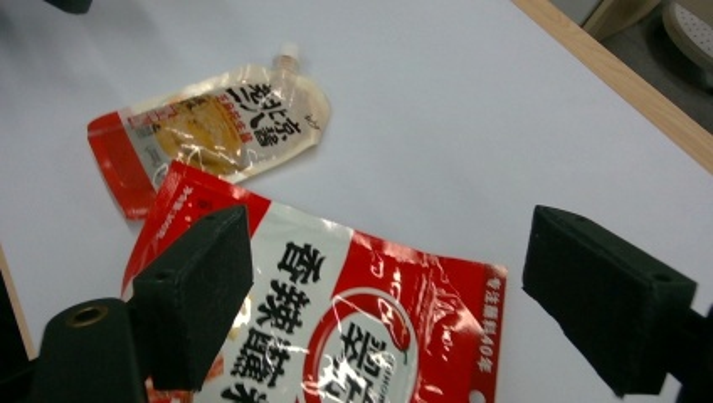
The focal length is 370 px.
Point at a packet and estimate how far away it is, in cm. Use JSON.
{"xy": [241, 121], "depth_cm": 25.7}
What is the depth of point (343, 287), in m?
0.224
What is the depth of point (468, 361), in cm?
20.3
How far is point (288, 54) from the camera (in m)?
0.299
